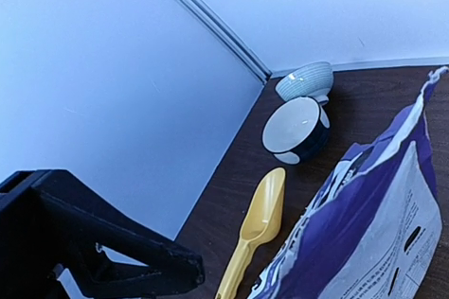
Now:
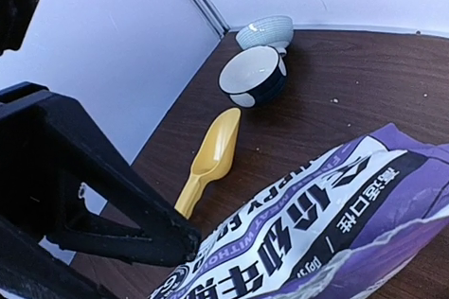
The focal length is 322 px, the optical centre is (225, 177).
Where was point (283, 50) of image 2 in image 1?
[325, 98]
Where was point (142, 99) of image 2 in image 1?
[191, 156]
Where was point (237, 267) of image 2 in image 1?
out of view
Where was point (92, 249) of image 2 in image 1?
moved
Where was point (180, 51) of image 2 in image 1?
[224, 103]
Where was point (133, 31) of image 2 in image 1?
[173, 89]
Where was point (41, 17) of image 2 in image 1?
[79, 86]
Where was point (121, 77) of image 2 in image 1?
[167, 136]
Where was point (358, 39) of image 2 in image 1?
[400, 76]
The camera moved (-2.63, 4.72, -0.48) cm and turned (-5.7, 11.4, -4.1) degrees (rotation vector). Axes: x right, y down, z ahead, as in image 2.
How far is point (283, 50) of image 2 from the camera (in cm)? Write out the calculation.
Match in image 1: (325, 98)
Lens distortion: too large to triangulate
Depth by eye ≈ 54.9 cm
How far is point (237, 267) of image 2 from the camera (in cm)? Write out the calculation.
Match in image 1: out of view, so can't triangulate
Depth by eye ≈ 18.1 cm
